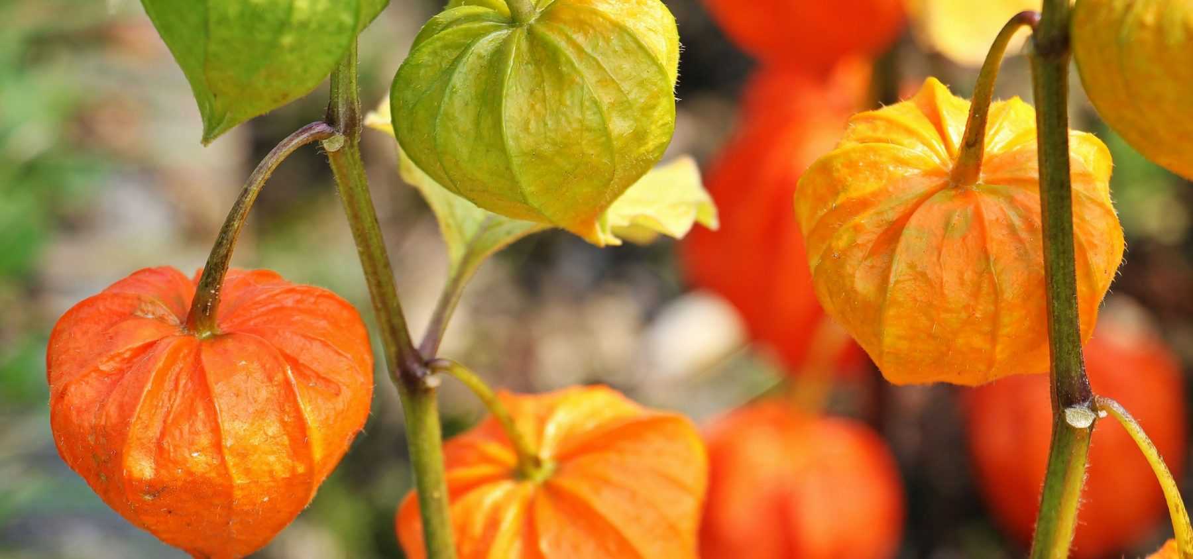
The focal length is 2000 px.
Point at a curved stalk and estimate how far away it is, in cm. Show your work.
Position in the image: (234, 226)
Edge pixels: (186, 326), (308, 124)
Size in pixels = √((308 − 186)² + (326 − 124)²) = 236 px
True size ≈ 3.5 cm
Distance = focal length × true size / size in pixels = 2000 × 3.5 / 236 = 29.7 cm
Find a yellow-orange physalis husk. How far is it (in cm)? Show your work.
Position in the image: (950, 238)
Edge pixels: (797, 203), (1109, 279)
Size in pixels = √((1109 − 797)² + (279 − 203)²) = 321 px
True size ≈ 4.6 cm
Distance = focal length × true size / size in pixels = 2000 × 4.6 / 321 = 28.7 cm
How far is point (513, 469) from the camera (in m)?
0.36
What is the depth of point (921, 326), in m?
0.28
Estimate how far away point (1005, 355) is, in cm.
28.9
